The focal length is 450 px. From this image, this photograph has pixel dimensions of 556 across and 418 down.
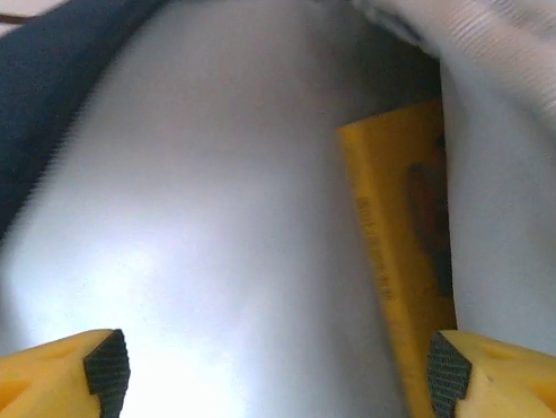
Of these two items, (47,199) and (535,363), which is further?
(47,199)

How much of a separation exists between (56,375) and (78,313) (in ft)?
0.320

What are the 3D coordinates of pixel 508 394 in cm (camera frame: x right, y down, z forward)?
(3.4, 2.8, 6.8)

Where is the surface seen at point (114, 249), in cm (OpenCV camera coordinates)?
(-6.4, 1.6, 17.4)

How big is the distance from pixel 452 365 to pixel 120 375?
0.216ft

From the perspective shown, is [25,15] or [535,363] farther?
[25,15]

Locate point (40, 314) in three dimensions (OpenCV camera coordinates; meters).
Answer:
(-0.081, 0.036, 0.152)

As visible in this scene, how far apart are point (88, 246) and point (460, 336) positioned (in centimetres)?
13.3

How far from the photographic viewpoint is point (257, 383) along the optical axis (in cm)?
21.6

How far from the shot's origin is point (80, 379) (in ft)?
0.244

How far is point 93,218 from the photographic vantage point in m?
0.169

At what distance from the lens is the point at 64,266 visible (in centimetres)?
15.9

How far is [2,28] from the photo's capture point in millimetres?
153

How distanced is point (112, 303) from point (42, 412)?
0.112m

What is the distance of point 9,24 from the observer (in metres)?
0.154

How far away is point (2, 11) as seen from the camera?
15.3 centimetres

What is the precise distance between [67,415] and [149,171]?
13.0cm

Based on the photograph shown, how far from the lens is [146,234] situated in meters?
0.184

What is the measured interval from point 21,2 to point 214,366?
16.5cm

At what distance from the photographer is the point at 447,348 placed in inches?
3.43
